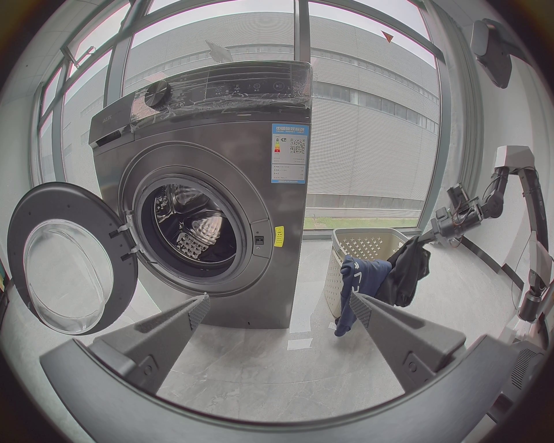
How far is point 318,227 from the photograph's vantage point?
1261mm

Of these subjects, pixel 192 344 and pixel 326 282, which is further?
pixel 326 282

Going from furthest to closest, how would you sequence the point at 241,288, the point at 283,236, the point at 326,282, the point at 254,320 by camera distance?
the point at 326,282 → the point at 254,320 → the point at 241,288 → the point at 283,236

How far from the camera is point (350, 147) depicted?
0.975 m

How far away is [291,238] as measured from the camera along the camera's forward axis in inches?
13.46

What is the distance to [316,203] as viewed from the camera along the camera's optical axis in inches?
45.87

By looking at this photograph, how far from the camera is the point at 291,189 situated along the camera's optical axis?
0.956ft

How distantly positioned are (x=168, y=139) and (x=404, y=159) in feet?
5.224

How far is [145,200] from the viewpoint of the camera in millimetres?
299

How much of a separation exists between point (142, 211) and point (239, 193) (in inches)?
11.09

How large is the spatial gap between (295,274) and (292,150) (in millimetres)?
307

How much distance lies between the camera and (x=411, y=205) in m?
1.215

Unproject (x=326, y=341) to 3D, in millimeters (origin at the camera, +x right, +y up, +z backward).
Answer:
(205, -499, -496)

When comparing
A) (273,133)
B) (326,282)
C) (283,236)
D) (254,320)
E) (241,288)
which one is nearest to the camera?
(273,133)

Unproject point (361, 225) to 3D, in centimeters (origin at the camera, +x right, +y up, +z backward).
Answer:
(78.3, -4.6, -128.3)

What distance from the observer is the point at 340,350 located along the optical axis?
0.454 metres

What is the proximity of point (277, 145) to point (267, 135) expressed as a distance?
0.027 metres

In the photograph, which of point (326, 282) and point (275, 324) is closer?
point (275, 324)

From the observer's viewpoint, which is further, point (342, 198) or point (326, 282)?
point (342, 198)

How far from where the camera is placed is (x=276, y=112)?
0.741 ft

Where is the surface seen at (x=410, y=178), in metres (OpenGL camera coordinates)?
(1.256, 0.397, -1.090)

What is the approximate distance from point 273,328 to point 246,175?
60.2 centimetres

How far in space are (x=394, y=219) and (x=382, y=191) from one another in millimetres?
375
